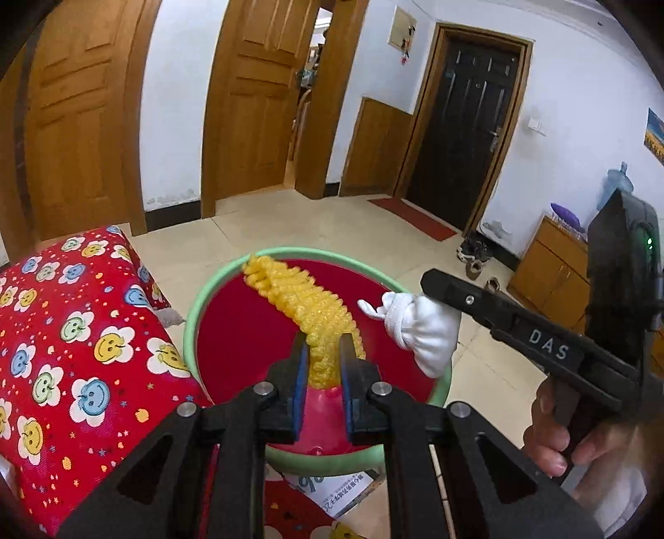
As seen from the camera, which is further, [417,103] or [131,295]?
[417,103]

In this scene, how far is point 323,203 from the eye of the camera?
1928 mm

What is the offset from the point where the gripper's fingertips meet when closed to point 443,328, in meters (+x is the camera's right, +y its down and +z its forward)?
(0.075, 0.001, 0.022)

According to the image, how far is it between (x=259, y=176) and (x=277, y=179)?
20.9cm

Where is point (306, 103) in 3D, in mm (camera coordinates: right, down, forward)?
(-195, -1482, 1845)

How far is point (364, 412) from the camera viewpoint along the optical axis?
72 millimetres

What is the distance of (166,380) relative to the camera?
128 millimetres

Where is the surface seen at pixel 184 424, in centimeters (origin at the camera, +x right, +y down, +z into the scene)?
(-4.4, 4.6, 5.9)

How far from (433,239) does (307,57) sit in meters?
1.808

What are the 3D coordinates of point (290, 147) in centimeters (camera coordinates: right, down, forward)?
(-35.1, -116.2, 211.9)

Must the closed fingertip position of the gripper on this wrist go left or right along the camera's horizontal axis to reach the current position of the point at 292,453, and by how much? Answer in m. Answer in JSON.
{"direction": "left", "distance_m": 0.024}

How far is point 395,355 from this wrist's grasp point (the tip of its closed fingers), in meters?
0.182

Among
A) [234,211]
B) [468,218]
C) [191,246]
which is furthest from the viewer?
[468,218]

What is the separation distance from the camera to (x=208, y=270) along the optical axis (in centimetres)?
105.5

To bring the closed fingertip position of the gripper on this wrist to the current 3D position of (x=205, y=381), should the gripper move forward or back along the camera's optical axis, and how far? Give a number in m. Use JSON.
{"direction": "forward", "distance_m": 0.051}

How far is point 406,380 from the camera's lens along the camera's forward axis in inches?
9.99

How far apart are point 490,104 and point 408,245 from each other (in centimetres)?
160.7

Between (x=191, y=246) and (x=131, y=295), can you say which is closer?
(x=131, y=295)

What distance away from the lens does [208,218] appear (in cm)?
140.6

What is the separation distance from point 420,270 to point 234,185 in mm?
1407

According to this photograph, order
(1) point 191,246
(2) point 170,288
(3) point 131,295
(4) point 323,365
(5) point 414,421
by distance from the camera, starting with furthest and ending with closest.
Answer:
(1) point 191,246 → (2) point 170,288 → (3) point 131,295 → (4) point 323,365 → (5) point 414,421

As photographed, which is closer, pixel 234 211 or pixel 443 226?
pixel 234 211

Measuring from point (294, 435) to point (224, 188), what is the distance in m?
1.858

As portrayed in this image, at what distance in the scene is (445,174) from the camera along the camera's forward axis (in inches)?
83.70

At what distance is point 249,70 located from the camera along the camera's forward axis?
3.965 ft

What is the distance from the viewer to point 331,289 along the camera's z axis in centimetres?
32.7

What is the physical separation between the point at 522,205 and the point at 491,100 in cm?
100.7
